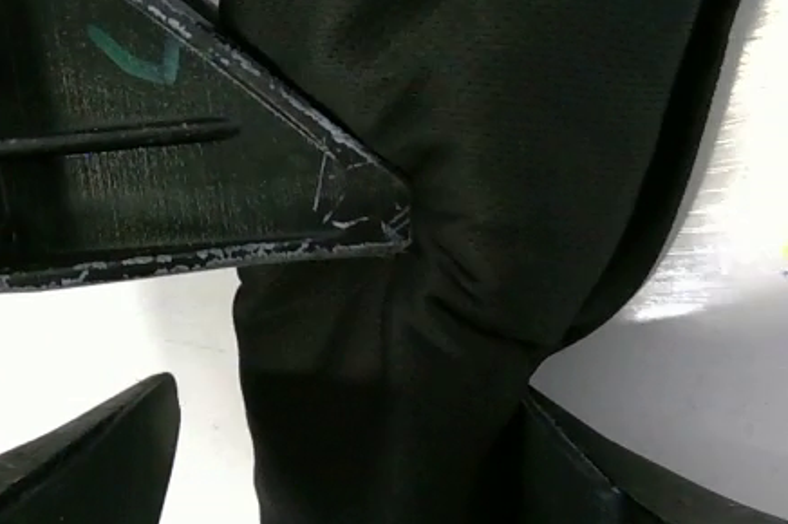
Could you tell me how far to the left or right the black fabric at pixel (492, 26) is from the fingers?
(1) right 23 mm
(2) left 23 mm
(1) right 23 mm
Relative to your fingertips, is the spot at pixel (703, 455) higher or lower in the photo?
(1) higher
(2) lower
(2) lower
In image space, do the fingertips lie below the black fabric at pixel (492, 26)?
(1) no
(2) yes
(2) yes
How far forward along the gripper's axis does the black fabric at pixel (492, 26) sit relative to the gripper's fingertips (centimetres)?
0.9 cm.
